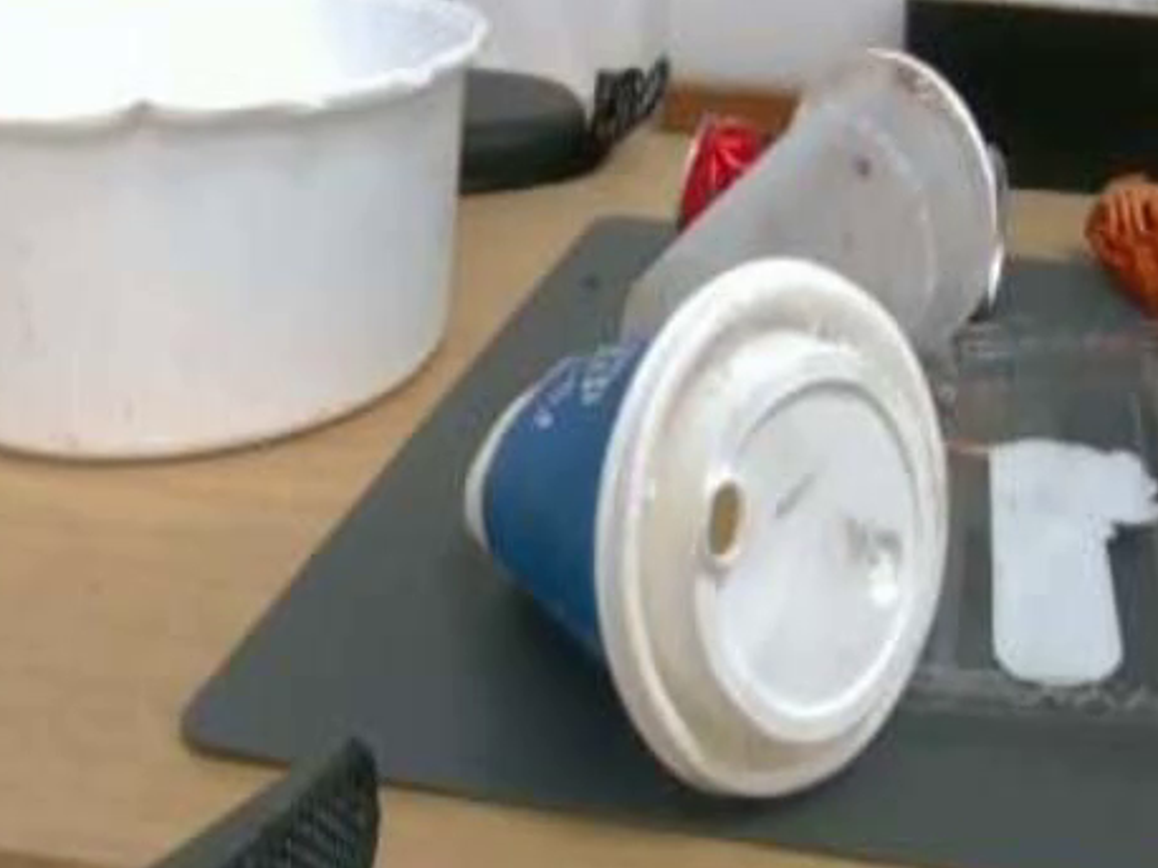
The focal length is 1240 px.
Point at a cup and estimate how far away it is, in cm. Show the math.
Location: (881, 193)
Opposite edges: (747, 172), (939, 348)
Apparent span = √((939 - 747)² + (348 - 172)²) = 260 px
Actual span ≈ 8.7 cm
Depth = focal length · actual span / apparent span = 1240 · 8.7 / 260 = 41.5 cm
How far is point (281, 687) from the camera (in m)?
0.305
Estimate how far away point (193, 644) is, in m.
0.324
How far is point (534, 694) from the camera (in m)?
0.306
